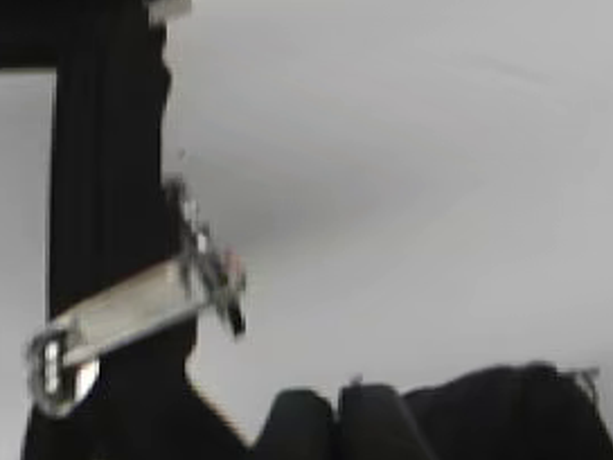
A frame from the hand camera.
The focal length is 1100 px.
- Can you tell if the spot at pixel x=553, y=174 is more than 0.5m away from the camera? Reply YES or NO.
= NO
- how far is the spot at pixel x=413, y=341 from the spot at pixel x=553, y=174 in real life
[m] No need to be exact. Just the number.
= 0.07
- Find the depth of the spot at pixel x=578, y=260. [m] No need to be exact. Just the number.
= 0.34
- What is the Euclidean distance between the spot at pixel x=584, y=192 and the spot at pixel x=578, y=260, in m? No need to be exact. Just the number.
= 0.02
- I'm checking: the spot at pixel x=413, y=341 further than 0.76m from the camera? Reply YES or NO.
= NO
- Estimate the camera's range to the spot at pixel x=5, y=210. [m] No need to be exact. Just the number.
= 0.35
